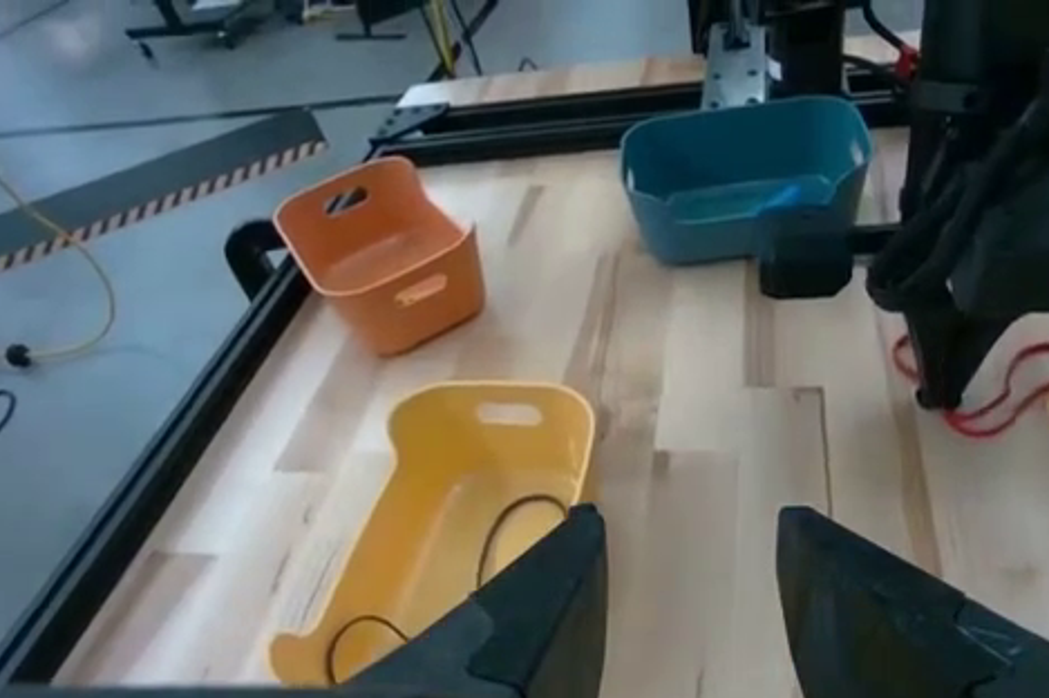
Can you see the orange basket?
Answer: Yes
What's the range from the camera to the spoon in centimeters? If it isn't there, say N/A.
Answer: N/A
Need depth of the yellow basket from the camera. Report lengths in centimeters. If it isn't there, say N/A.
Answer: 36.7 cm
